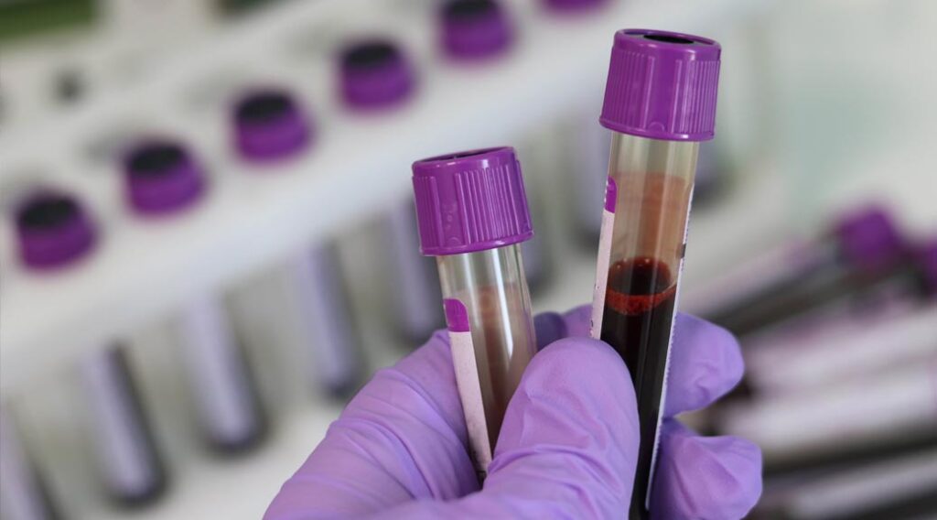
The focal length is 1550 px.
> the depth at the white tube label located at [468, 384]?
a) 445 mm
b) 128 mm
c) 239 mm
c
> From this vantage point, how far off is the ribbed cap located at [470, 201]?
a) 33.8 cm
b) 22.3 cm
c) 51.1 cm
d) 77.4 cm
b
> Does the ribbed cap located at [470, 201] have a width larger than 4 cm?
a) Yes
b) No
b
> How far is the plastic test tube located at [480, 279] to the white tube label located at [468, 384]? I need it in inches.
0.7 in
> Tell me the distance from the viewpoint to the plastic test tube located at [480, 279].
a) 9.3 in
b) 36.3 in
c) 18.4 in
a
